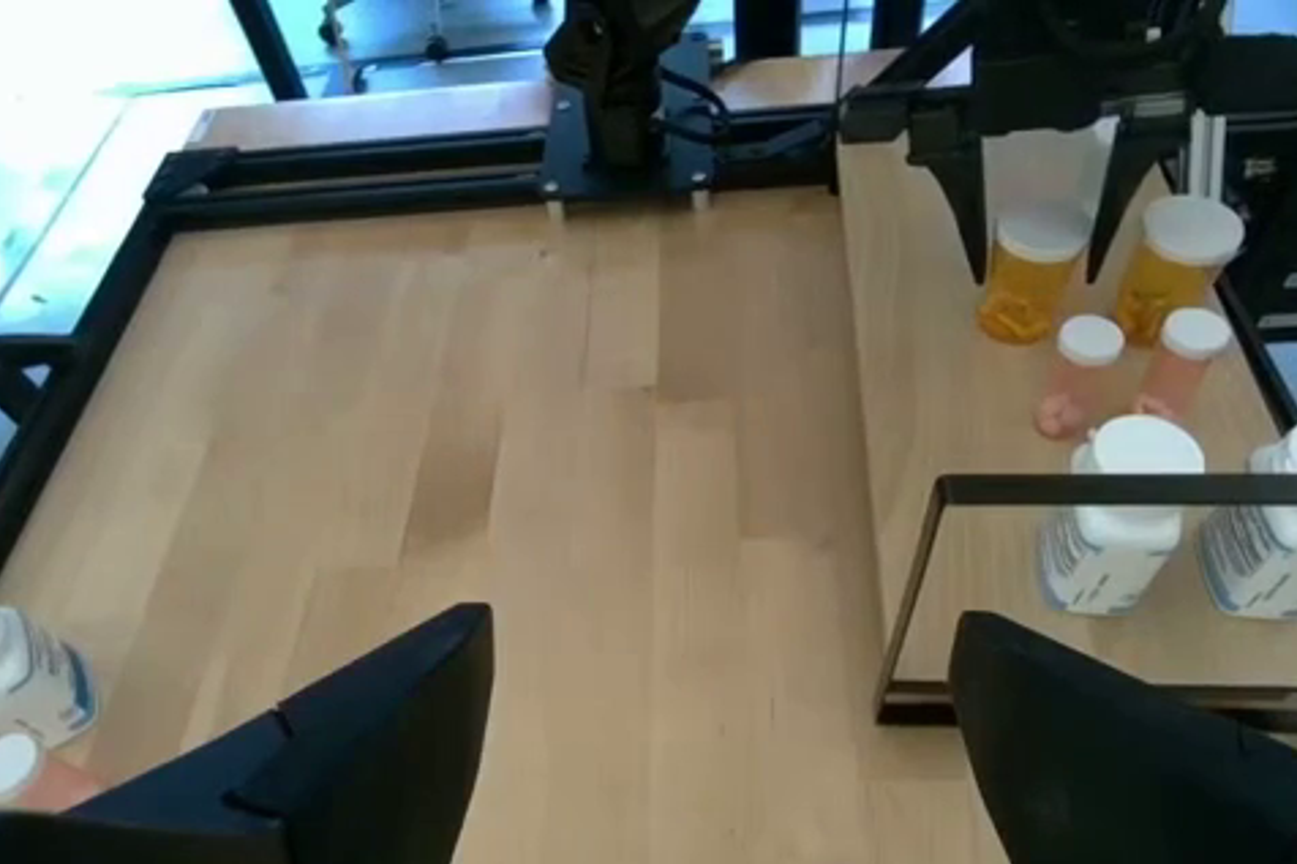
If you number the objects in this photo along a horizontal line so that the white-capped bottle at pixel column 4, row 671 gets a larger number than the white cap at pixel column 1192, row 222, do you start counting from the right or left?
right

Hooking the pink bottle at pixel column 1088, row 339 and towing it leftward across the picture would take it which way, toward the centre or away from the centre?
toward the centre

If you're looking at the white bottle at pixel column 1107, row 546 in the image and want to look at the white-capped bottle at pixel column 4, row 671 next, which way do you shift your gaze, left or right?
left

